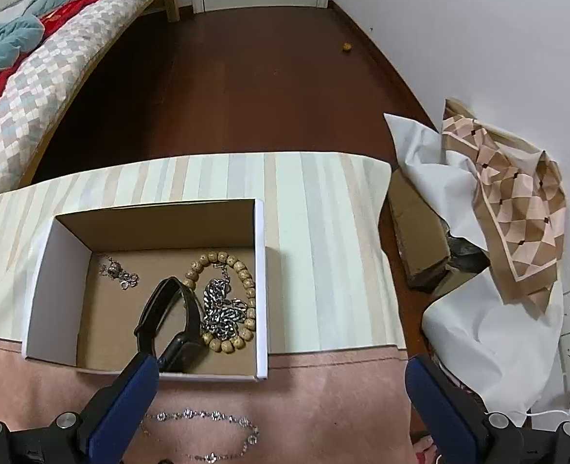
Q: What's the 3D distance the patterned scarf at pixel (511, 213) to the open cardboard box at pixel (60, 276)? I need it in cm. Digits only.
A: 75.6
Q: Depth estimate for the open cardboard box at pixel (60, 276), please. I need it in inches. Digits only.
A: 7.9
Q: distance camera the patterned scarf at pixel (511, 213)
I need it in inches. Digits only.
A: 20.3
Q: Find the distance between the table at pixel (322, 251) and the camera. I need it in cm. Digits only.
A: 26.9
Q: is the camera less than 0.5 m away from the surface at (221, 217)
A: Yes
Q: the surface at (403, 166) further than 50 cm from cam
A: Yes
